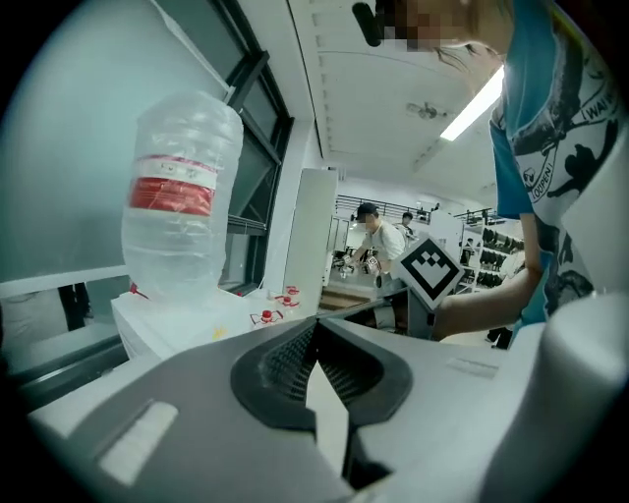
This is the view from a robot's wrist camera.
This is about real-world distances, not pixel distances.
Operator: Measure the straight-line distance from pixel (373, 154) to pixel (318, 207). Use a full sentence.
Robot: The segment joining pixel (373, 154) and pixel (318, 207) has a length of 195 cm.
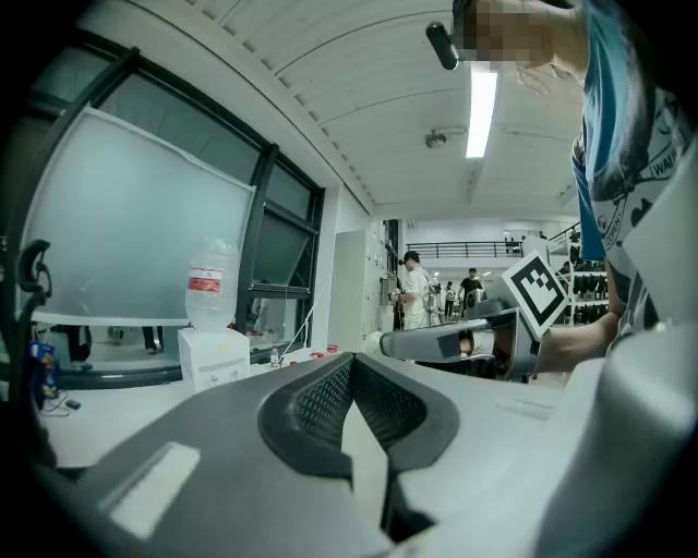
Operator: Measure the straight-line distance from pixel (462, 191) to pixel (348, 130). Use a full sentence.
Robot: The segment joining pixel (462, 191) and pixel (348, 130) has a length of 204 cm.
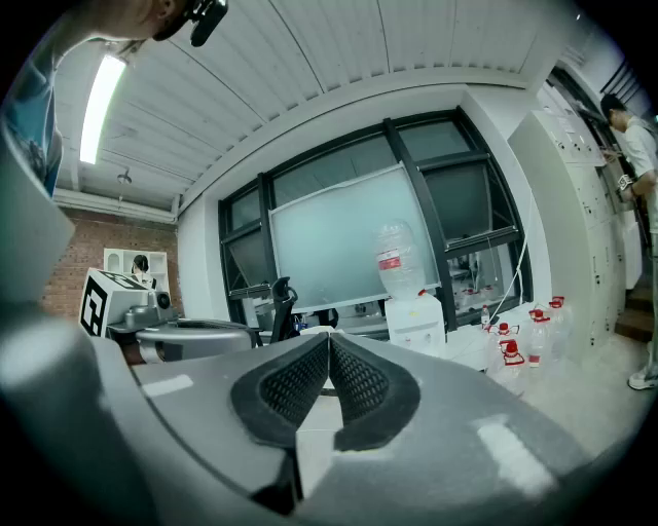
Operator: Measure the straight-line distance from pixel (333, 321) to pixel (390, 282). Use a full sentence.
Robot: The segment joining pixel (333, 321) and pixel (390, 282) has a length of 137 cm.
